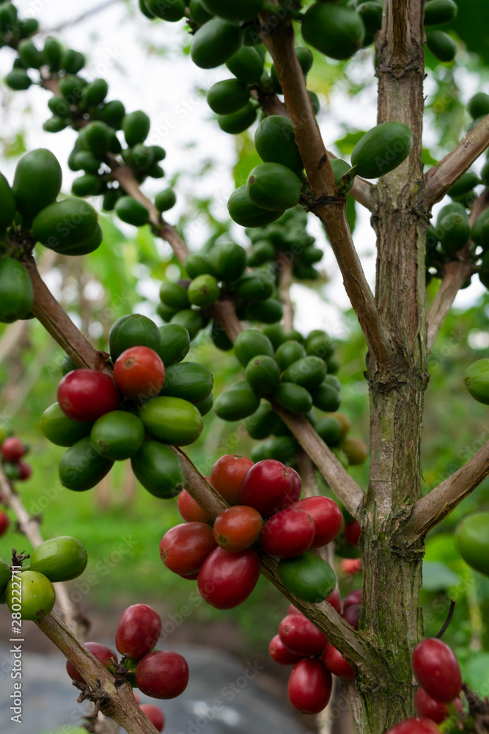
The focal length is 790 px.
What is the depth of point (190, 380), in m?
0.177
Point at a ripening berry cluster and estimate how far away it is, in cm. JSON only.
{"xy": [254, 533], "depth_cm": 17.2}
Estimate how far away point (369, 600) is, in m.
0.189
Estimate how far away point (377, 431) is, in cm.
20.5
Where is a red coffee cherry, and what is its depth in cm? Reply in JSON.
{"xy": [228, 577], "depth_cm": 17.2}
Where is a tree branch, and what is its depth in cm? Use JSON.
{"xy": [327, 192], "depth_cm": 17.1}
